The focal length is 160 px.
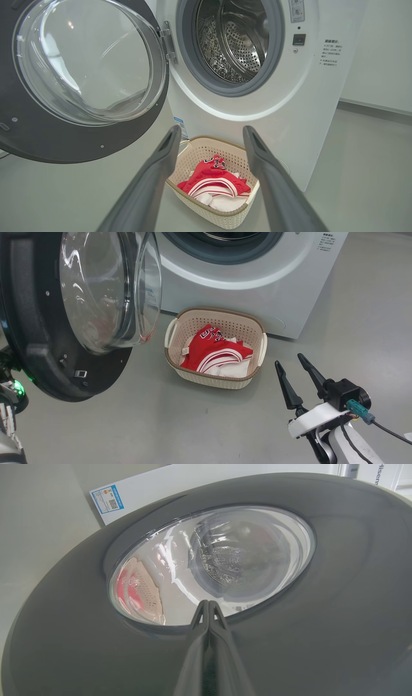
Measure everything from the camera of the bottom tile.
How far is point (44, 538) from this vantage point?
389mm

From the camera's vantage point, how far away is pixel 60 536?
0.419m

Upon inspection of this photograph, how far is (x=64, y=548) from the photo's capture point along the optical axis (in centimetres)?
42.8

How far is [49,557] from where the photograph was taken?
0.396 metres

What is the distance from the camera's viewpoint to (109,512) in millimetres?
470
